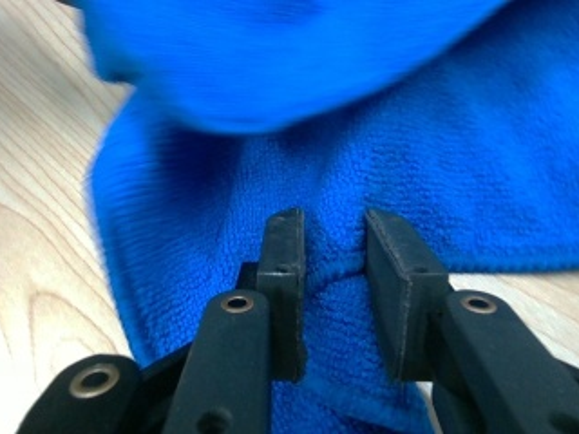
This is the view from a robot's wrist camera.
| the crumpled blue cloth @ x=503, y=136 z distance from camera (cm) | 11.1 |
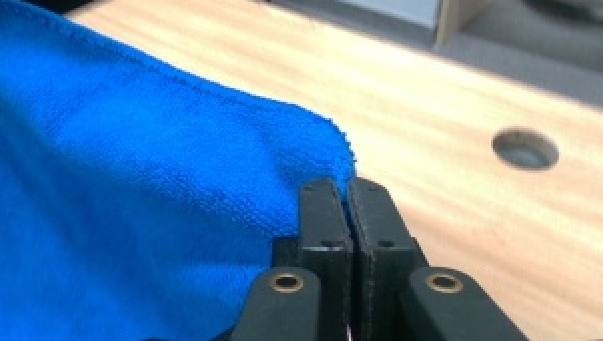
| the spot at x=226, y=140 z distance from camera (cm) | 13.1 |
